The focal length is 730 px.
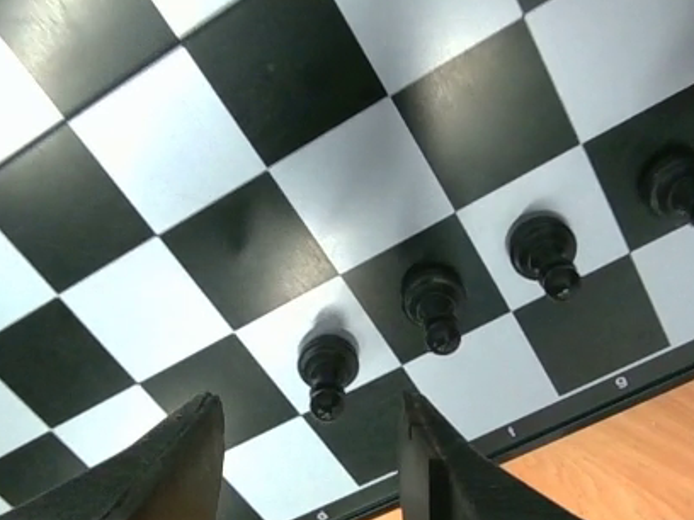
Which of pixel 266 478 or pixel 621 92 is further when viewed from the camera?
pixel 266 478

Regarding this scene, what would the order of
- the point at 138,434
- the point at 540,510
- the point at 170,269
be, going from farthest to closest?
the point at 138,434, the point at 170,269, the point at 540,510

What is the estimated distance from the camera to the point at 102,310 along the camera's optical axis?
0.601ft

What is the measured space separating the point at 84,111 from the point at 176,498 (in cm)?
9.6

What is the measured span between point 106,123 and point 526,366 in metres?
0.12

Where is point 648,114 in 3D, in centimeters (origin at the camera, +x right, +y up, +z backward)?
(6.6, 3.2, -16.3)

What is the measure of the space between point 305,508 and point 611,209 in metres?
0.12

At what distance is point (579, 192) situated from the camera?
171mm

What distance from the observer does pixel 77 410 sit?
197 millimetres

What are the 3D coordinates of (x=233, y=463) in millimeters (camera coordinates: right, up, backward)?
(-32, -58, -206)

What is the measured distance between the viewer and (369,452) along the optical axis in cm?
20.5

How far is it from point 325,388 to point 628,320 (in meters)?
0.08

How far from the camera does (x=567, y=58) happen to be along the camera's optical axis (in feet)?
0.52

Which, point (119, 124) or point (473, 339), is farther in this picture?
point (473, 339)

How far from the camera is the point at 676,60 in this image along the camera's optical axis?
0.16 m

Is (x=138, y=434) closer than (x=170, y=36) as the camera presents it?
No

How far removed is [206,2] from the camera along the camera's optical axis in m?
0.15

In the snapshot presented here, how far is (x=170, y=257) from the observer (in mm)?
177

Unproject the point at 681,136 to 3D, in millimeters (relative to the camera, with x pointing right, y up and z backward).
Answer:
(74, 27, -166)

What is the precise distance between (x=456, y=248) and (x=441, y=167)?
2.1cm

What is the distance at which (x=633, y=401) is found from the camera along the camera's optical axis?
0.20 m

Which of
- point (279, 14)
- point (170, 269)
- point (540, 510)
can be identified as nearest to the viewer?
point (540, 510)

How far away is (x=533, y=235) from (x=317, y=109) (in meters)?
0.06
